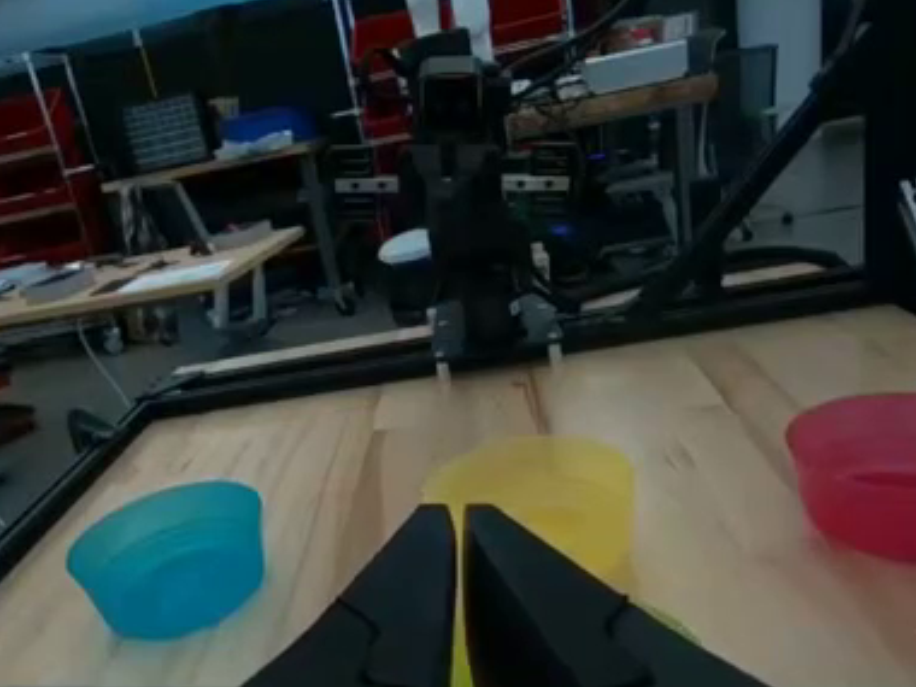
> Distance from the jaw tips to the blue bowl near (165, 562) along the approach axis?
31.6 centimeters
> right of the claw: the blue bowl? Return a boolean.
false
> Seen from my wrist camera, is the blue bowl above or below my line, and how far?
19.1 centimeters down
